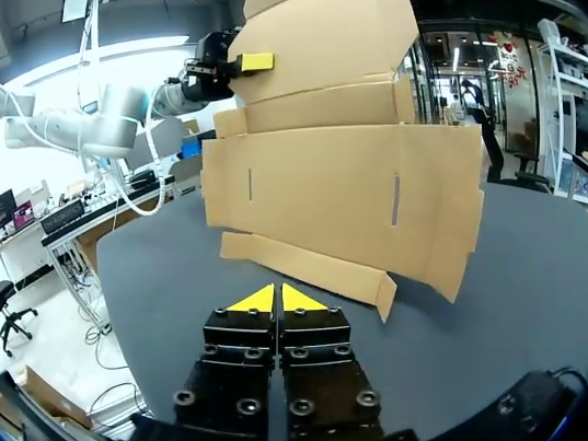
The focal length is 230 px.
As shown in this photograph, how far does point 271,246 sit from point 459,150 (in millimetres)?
245

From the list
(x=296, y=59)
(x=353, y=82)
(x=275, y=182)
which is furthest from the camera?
(x=275, y=182)

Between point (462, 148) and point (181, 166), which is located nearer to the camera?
point (462, 148)

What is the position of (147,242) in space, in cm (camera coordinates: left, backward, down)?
(32.3, -43.7, 5.3)

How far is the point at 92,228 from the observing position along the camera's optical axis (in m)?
0.978

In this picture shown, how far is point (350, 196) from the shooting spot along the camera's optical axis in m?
0.216

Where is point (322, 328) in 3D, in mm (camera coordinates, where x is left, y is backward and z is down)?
(-11, -79, 40)

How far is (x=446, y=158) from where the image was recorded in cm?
14.0

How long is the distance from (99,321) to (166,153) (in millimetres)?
2335

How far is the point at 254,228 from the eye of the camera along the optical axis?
319mm

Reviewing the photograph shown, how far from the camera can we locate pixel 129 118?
302 mm

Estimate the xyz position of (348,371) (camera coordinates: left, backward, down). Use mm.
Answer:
(-18, -61, 48)

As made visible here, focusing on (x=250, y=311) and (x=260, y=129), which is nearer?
(x=250, y=311)

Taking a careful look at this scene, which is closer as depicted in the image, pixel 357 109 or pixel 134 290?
pixel 357 109

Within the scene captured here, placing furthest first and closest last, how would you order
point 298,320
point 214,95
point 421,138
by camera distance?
1. point 214,95
2. point 421,138
3. point 298,320

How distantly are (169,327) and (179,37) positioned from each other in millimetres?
3604

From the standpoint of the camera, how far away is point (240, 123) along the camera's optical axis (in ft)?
0.939

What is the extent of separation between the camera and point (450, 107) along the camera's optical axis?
451.6 centimetres

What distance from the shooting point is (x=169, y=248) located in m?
0.398

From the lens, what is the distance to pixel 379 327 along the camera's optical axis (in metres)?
0.193

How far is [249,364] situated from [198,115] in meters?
3.796

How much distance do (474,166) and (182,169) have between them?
186.0 cm

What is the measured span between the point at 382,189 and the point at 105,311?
1.590 metres
